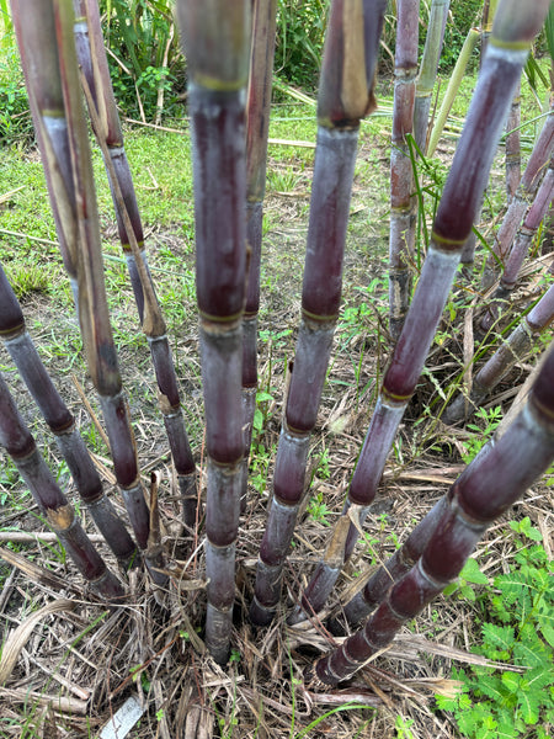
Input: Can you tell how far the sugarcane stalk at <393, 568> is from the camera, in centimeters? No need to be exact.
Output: 87 cm
